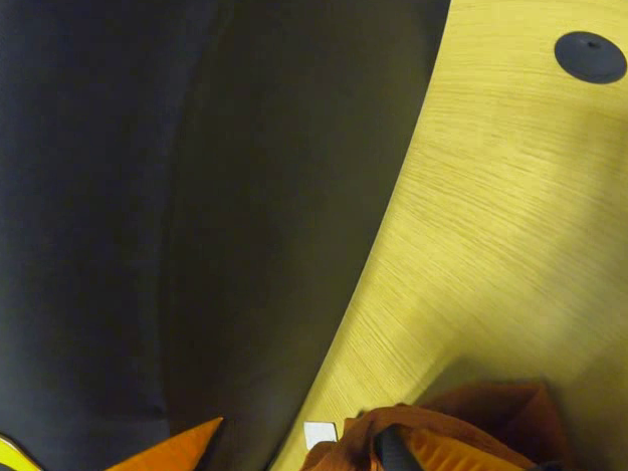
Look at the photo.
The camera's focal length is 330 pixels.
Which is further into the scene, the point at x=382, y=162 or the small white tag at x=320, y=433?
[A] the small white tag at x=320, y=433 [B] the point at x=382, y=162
A

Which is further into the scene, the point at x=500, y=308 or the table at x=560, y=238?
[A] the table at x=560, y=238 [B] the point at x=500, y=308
B

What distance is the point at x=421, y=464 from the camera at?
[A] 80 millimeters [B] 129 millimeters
A

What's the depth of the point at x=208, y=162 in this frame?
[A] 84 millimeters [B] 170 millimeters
B

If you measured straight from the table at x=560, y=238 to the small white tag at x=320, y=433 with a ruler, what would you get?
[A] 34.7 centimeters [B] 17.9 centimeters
A

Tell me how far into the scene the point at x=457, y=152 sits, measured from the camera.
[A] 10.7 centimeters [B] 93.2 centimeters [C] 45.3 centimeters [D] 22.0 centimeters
D

